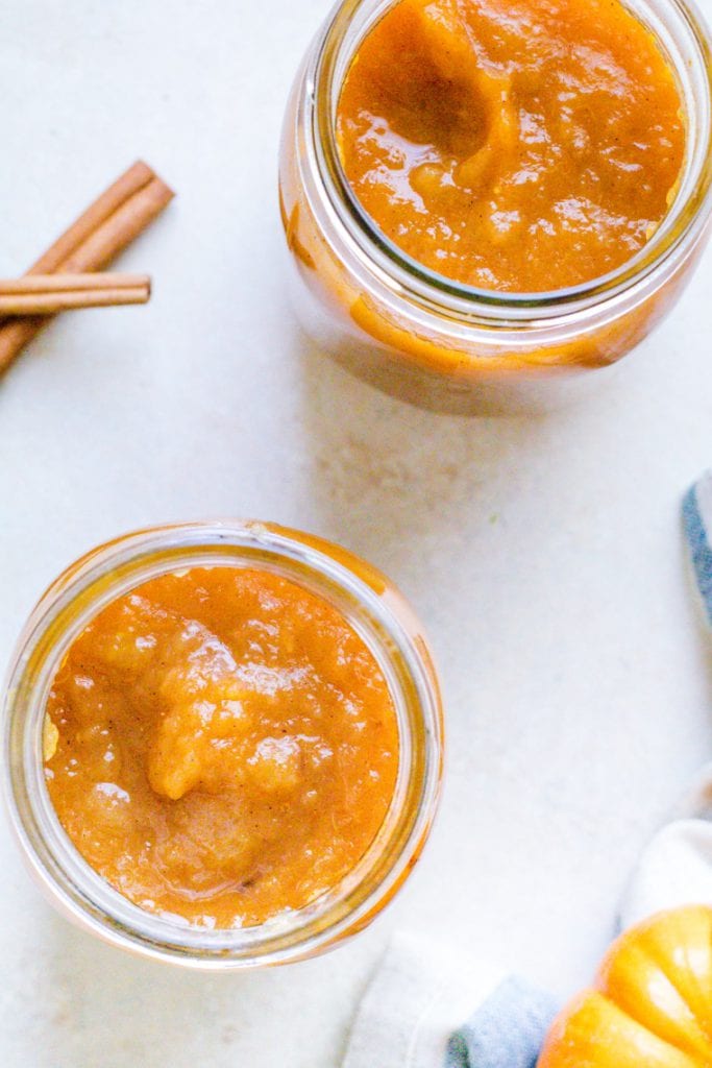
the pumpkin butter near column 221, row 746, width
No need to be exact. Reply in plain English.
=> To grasp the pumpkin butter near column 221, row 746, the gripper must open about 6 centimetres.
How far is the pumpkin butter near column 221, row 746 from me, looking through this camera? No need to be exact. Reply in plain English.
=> The depth of the pumpkin butter near column 221, row 746 is 36 centimetres.
